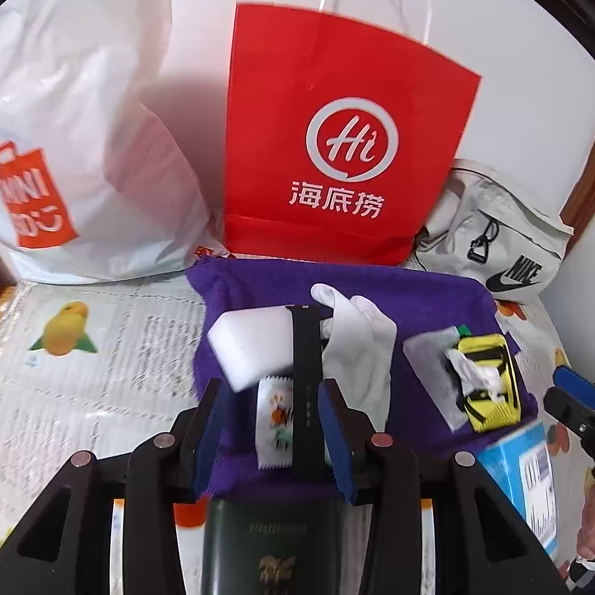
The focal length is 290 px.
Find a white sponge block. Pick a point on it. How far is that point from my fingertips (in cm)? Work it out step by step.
Where the fingertips would meet: pixel (271, 388), depth ≈ 13.1 cm
White sponge block: pixel (252, 342), depth ≈ 19.2 cm
Ahead = object depth - fingertip depth = 19.2 - 13.1 = 6.1 cm
Right of the fingertips ≈ -1.3 cm
Down from the fingertips ≈ -1.5 cm
Total distance = √(ahead² + right² + down²) = √(6.1² + (-1.3)² + (-1.5)²) = 6.4 cm
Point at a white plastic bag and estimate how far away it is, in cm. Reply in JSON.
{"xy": [92, 191], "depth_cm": 16.0}
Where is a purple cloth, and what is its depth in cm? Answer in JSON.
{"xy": [422, 302], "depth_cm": 31.0}
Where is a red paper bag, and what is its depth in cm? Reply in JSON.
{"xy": [347, 117], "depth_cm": 19.6}
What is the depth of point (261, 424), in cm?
17.7
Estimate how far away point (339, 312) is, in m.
0.195
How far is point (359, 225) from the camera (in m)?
0.287
